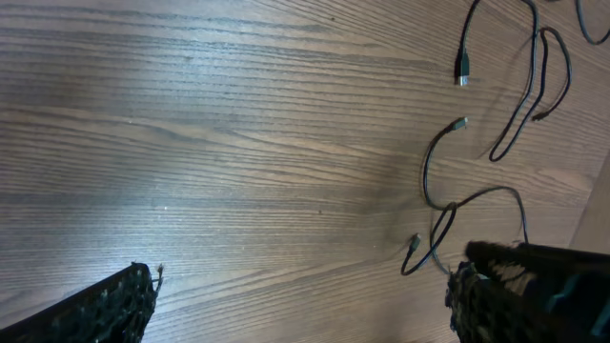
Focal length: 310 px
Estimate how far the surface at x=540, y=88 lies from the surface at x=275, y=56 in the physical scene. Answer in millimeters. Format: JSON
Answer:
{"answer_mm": 468}
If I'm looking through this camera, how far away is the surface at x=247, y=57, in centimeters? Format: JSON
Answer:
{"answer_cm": 29.7}
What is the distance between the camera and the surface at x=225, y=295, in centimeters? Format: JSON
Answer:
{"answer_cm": 36.3}
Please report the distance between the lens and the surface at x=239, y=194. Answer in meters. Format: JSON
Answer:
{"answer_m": 0.334}
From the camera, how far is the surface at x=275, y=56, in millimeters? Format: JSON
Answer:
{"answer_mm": 308}
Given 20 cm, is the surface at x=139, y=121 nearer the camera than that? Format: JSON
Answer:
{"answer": false}
